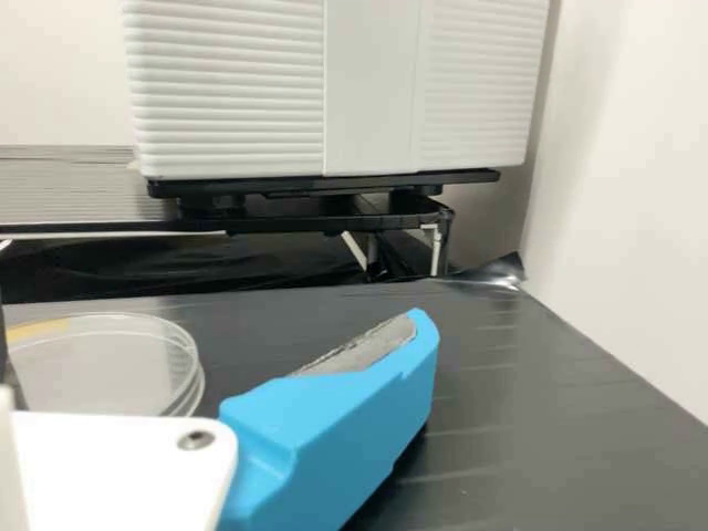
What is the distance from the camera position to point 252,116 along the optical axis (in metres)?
0.341

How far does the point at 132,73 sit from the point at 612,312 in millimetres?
374

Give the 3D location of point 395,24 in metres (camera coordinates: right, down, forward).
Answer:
(0.029, -0.167, 0.348)

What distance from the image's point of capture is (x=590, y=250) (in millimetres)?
395

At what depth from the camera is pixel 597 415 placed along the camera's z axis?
0.158 m

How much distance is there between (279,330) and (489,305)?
0.099 meters

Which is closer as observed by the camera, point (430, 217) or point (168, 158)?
point (168, 158)

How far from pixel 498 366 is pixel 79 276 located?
2.435 ft

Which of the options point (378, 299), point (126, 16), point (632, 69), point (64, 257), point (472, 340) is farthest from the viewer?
point (64, 257)

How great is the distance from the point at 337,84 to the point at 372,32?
0.136 ft

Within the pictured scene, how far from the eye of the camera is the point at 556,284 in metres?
0.437

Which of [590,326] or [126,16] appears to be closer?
[126,16]

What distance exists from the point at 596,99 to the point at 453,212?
137 millimetres

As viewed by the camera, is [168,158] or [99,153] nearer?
[168,158]

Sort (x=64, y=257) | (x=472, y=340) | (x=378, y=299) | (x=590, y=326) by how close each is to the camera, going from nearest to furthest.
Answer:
1. (x=472, y=340)
2. (x=378, y=299)
3. (x=590, y=326)
4. (x=64, y=257)

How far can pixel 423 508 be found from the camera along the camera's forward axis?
0.124 metres

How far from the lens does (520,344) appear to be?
0.656ft

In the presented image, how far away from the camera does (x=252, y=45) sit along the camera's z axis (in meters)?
0.325

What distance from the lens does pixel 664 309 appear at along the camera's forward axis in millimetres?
337

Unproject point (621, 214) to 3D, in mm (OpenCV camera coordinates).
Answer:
(194, -37, 363)

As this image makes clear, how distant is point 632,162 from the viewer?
34.8 centimetres

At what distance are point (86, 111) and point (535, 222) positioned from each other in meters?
1.021

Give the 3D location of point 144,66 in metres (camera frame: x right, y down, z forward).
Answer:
(-0.128, -0.122, 0.309)
